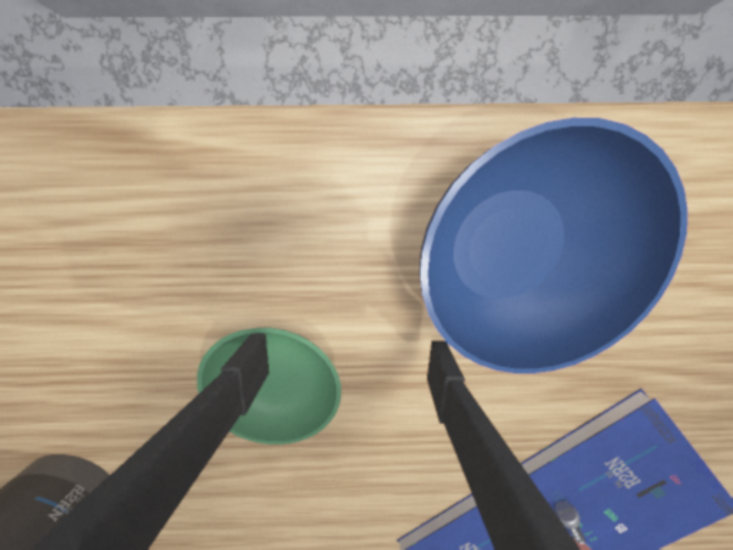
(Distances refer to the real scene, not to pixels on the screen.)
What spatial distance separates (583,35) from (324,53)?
0.64 meters

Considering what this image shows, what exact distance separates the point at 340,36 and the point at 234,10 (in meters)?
0.24

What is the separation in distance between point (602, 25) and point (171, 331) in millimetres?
1063

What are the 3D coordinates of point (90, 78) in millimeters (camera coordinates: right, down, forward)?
(-689, -492, 659)

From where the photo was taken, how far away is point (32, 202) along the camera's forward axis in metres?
0.15

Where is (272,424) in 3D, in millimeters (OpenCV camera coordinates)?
(-65, 104, 183)

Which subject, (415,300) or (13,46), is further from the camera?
(13,46)

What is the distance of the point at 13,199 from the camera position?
14.5cm

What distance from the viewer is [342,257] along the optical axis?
15.8 cm

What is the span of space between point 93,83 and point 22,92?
18.5 centimetres

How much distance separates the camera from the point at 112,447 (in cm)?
20.2

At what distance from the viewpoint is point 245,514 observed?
22.8cm

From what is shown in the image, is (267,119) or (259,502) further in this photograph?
(259,502)

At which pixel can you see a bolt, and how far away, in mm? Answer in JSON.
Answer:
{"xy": [570, 519], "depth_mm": 201}

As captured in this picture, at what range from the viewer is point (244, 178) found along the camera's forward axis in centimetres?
14.4

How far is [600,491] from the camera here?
8.30 inches

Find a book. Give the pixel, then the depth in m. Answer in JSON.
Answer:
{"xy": [609, 486], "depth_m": 0.209}

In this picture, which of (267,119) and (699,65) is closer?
(267,119)

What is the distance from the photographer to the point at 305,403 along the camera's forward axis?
185mm

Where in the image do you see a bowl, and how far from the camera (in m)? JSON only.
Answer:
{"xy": [287, 390], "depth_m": 0.183}
